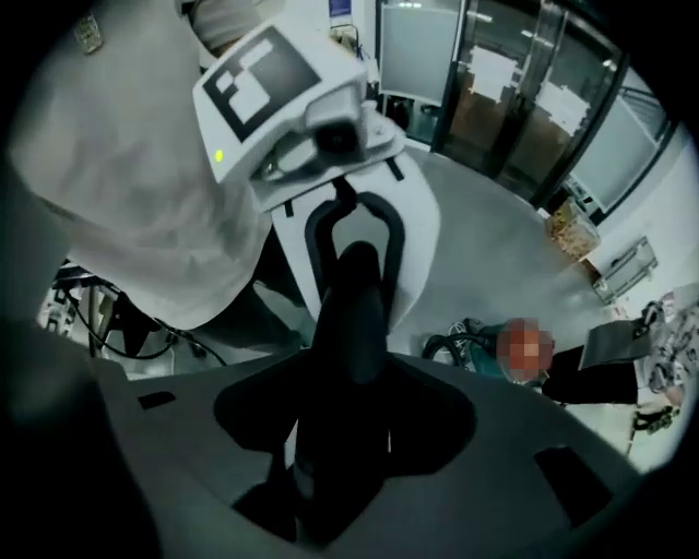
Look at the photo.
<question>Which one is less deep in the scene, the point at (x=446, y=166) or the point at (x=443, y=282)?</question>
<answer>The point at (x=443, y=282)</answer>
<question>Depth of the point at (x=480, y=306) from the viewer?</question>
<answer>Around 95.5 centimetres</answer>
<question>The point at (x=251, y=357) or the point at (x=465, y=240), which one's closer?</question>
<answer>The point at (x=251, y=357)</answer>
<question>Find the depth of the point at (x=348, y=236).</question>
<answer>Around 124.1 centimetres</answer>
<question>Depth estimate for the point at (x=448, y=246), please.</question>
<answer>Around 117.6 centimetres</answer>
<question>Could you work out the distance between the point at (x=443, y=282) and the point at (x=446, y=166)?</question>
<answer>Around 168.2 centimetres</answer>
